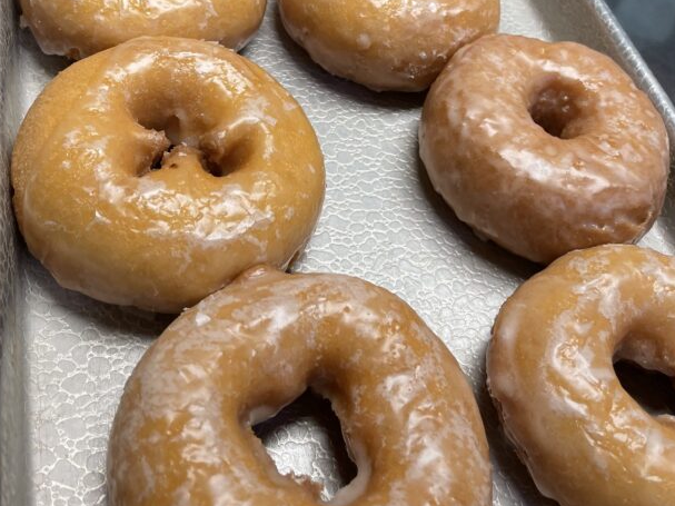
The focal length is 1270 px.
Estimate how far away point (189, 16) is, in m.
0.423
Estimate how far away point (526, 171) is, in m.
0.396
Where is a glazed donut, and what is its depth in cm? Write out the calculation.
Pixel: (165, 171)
Endpoints: (13, 188), (321, 156)
Size in the image = sqrt((321 - 13)**2 + (188 - 156)**2) = 310 px
True size ~ 9.3 cm
Distance = focal length * true size / size in the image = 1270 * 9.3 / 310 = 38.1 cm
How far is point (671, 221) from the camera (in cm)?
42.5
